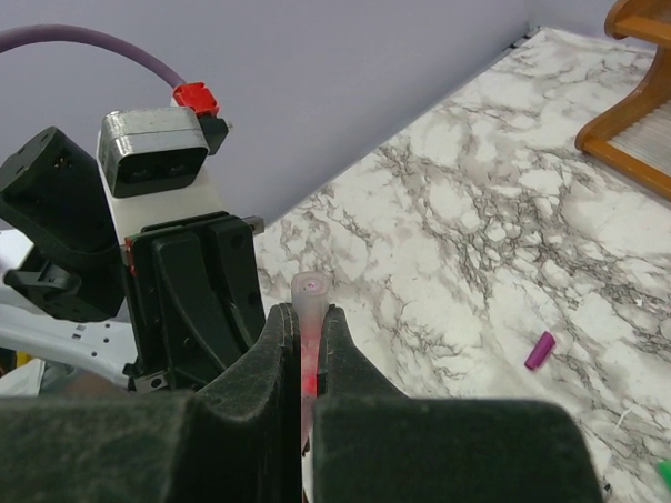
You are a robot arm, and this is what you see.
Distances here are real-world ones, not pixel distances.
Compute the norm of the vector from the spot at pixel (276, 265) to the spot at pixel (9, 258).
About 15.8 in.
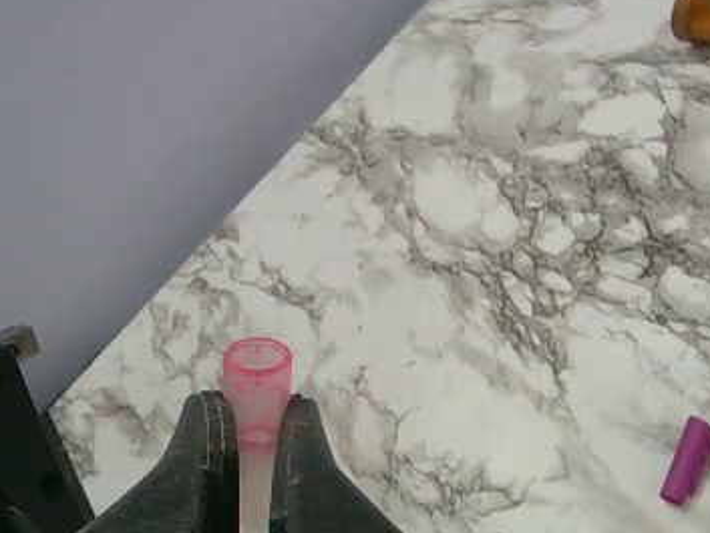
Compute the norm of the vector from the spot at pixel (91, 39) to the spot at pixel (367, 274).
About 11.7 in.
